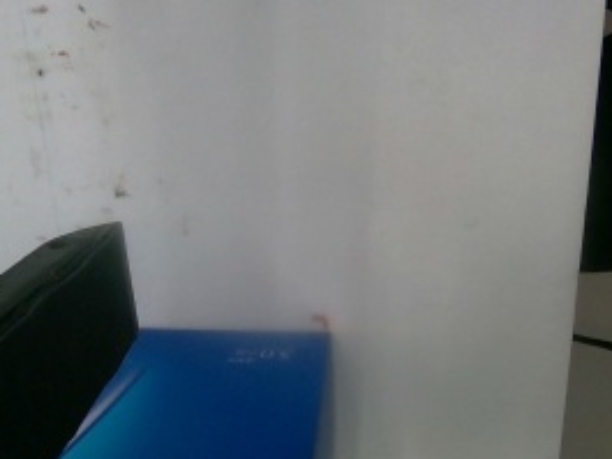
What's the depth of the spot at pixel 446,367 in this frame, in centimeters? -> 29.6 centimeters.
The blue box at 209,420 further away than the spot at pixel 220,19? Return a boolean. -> False
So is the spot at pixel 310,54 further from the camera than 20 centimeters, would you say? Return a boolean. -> True
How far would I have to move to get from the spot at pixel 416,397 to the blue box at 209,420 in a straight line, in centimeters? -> 14.0 centimeters.
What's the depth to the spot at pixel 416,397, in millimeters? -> 304 millimeters.
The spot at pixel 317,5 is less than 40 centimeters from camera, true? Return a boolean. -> True
